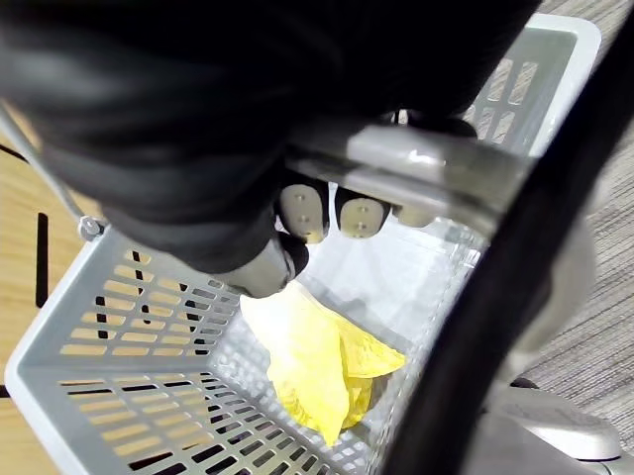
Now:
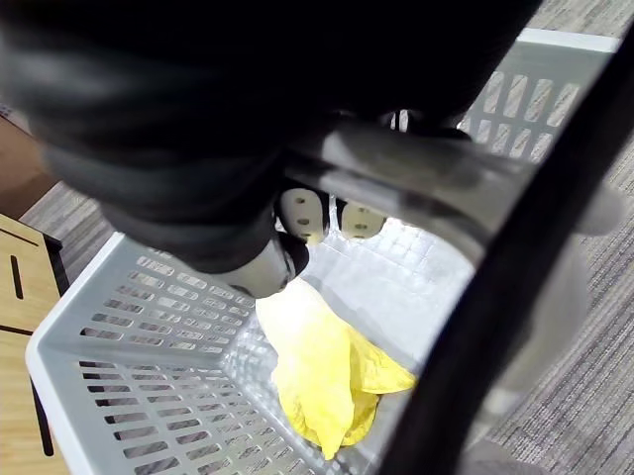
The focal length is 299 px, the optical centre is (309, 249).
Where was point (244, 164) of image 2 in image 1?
on the gripper
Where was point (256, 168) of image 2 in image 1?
on the gripper
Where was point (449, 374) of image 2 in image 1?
on the gripper
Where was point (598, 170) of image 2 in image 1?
on the gripper
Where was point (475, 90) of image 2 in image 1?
on the gripper
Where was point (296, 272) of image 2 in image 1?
on the gripper
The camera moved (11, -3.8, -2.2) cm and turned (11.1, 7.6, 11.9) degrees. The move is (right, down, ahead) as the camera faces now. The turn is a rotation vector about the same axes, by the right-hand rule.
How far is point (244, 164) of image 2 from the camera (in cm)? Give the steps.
Match in image 1: it moves with the camera, so can't triangulate
Estimated depth ~ 6.2 cm
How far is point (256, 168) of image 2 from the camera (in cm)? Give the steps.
Match in image 1: it moves with the camera, so can't triangulate
Estimated depth ~ 6.4 cm
